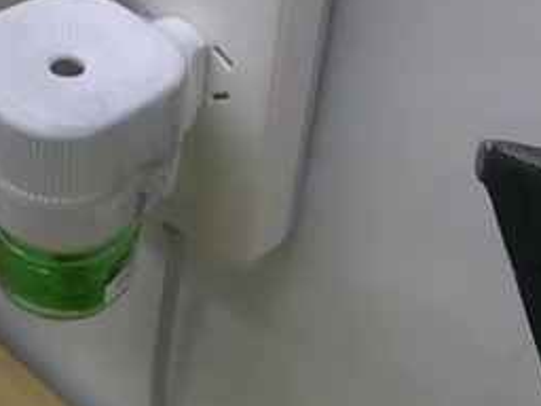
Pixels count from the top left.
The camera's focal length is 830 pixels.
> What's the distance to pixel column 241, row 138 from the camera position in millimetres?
237 millimetres
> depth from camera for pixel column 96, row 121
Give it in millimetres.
180 millimetres
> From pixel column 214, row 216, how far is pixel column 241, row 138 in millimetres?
34 millimetres
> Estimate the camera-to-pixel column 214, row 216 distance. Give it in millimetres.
260 millimetres
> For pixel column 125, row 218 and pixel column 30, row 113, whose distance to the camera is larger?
pixel column 125, row 218
